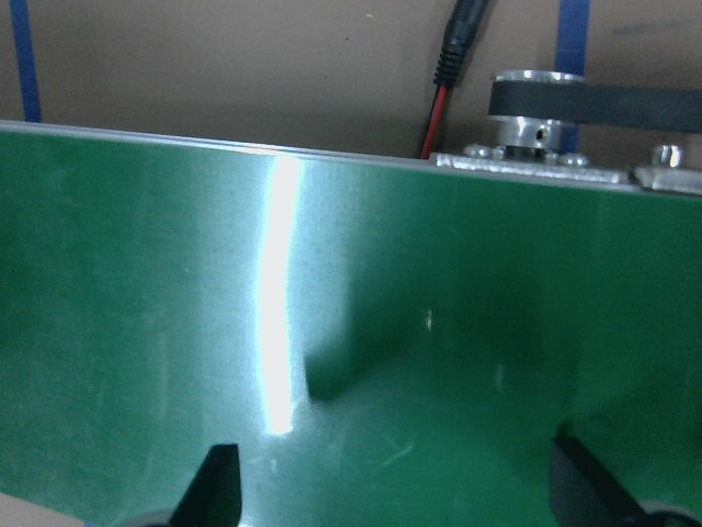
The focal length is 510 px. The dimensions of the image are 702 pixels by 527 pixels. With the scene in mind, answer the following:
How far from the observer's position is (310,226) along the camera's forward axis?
14.8 centimetres

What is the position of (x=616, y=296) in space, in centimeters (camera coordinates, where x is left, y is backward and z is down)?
(-6.7, -13.0, 0.9)

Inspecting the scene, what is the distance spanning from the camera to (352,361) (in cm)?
15.5

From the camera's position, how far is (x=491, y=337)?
0.464ft

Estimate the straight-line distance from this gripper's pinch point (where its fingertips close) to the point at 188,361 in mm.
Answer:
74

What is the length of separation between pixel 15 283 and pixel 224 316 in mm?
86

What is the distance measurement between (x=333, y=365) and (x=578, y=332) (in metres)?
0.071

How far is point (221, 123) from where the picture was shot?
0.223 metres

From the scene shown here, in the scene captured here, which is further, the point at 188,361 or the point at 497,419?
the point at 188,361

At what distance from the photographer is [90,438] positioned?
0.192 m

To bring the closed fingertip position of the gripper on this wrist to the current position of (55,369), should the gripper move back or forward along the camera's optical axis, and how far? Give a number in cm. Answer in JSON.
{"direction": "forward", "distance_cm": 2.9}

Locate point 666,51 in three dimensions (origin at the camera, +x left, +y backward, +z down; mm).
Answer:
(-107, -174, -72)

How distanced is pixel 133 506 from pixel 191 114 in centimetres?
16.3

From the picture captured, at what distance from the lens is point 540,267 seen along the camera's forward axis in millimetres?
133

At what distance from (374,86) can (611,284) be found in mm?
120

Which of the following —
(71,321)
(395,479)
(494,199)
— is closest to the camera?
(494,199)

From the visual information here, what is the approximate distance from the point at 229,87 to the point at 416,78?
0.265 ft

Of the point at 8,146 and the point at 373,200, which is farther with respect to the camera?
the point at 8,146

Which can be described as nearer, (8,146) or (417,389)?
(417,389)

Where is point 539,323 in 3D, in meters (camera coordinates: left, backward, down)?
(-0.049, -0.137, 0.017)

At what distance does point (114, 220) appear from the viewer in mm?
167

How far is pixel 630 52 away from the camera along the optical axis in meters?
0.177

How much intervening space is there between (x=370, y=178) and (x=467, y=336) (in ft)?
0.171

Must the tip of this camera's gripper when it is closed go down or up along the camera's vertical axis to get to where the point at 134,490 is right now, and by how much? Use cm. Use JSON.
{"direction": "down", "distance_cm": 2.7}

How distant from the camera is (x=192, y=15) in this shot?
21.6cm

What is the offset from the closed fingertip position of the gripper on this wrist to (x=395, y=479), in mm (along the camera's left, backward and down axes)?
(-1, 0, 9)

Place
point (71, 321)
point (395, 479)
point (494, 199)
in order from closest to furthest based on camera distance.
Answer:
point (494, 199) < point (395, 479) < point (71, 321)
